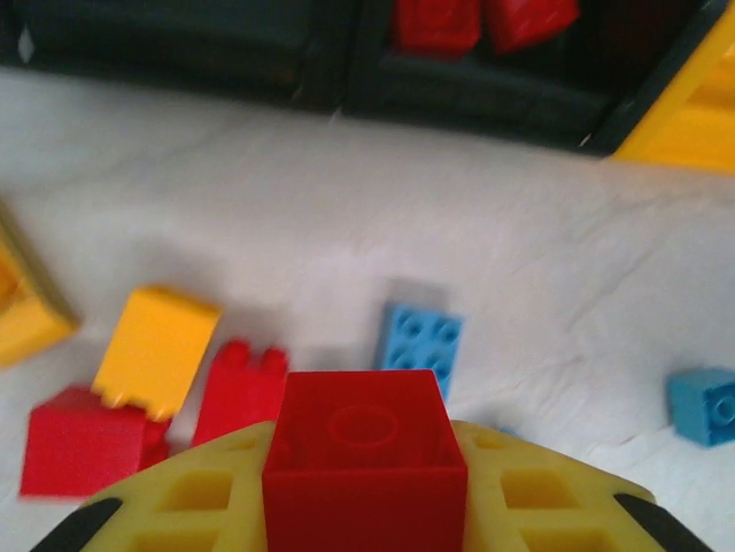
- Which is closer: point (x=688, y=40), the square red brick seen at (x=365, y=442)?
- the square red brick seen at (x=365, y=442)
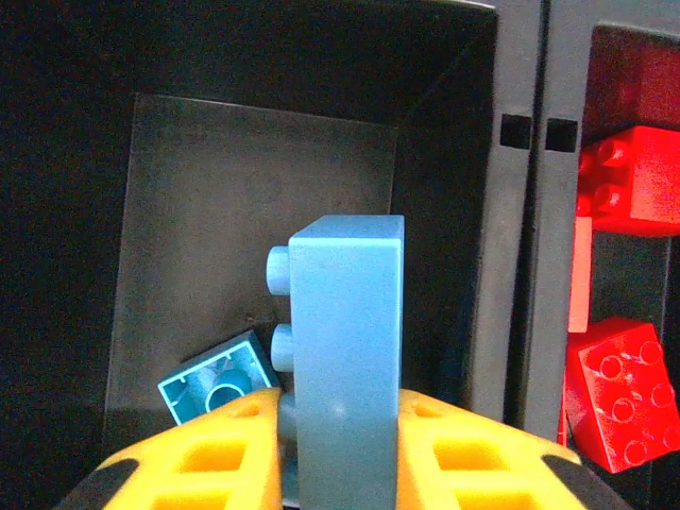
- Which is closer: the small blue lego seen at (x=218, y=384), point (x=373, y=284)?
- point (x=373, y=284)
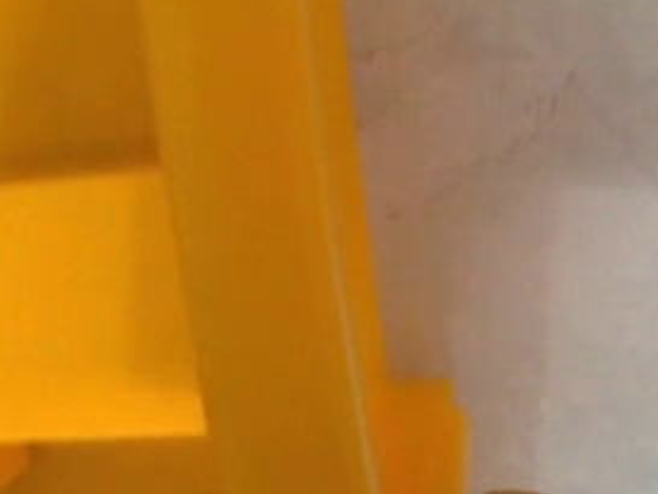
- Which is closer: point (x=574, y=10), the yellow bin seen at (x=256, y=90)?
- the yellow bin seen at (x=256, y=90)
